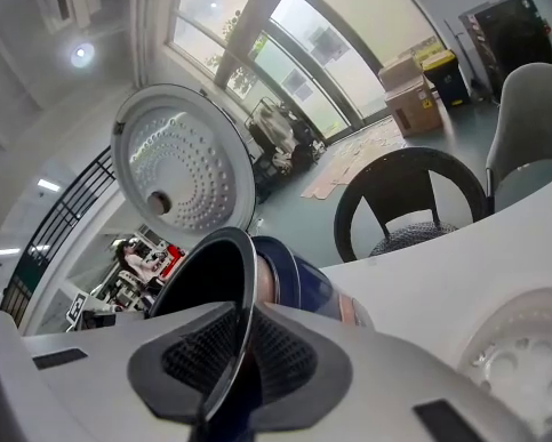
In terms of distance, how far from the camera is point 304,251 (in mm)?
1979

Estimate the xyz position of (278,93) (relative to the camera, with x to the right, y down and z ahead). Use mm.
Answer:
(138, -2636, 3146)

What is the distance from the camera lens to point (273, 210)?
3.415 m

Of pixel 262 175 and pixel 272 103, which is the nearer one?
pixel 272 103

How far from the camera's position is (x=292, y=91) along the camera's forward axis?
300.9 centimetres

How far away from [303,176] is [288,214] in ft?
3.539

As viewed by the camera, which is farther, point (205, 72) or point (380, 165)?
point (205, 72)

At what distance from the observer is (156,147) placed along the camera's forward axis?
20.0cm

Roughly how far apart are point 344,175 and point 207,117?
242.6 centimetres

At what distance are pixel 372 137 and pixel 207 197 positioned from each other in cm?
299.3

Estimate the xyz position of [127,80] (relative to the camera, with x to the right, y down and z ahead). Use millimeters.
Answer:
(-4309, -4436, 3207)

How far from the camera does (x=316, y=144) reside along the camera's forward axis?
3493 mm

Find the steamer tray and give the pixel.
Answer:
(526, 369)

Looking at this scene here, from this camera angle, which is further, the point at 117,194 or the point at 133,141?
the point at 117,194

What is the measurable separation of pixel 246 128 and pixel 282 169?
54.54 inches

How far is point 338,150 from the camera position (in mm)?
3070

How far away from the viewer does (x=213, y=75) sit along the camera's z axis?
11.044 ft

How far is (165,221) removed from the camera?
0.895 feet
